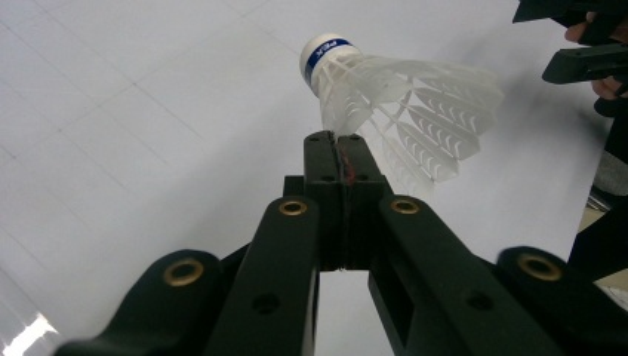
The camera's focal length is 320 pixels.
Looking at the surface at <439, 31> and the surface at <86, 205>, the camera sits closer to the surface at <86, 205>.
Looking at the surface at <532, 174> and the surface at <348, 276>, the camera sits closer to the surface at <348, 276>.
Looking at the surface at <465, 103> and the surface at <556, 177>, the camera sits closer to the surface at <465, 103>.
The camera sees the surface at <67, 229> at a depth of 0.189 meters.
